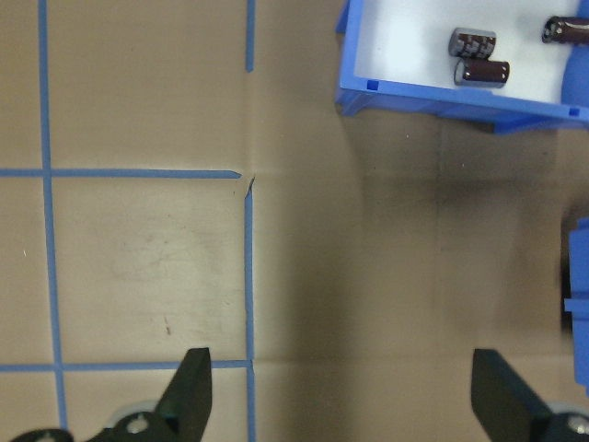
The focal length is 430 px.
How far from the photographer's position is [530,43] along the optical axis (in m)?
0.50

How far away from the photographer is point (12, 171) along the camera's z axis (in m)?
0.51

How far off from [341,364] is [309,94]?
33.8 cm

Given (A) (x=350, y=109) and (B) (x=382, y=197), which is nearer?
(A) (x=350, y=109)

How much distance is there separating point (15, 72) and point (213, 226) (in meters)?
0.29

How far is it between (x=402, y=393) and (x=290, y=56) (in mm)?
444

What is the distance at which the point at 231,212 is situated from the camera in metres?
0.52

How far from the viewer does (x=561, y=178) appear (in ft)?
1.74

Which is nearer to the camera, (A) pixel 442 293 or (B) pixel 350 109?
(B) pixel 350 109

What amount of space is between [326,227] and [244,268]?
0.11 m

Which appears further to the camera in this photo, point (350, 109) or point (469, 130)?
point (469, 130)

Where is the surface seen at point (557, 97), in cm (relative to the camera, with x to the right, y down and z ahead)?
(30.7, -14.7, 50.4)

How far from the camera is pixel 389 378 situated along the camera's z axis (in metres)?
0.55

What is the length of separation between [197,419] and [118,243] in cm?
43.7

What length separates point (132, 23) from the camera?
19.43 inches

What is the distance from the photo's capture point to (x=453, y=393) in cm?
55.3

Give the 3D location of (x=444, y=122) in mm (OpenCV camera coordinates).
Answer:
(179, -120, 519)

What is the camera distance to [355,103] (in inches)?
17.29

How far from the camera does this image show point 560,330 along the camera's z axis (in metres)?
0.55

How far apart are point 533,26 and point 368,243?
320 millimetres

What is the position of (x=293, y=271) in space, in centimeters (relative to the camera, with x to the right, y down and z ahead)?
(-0.7, 6.2, 53.0)
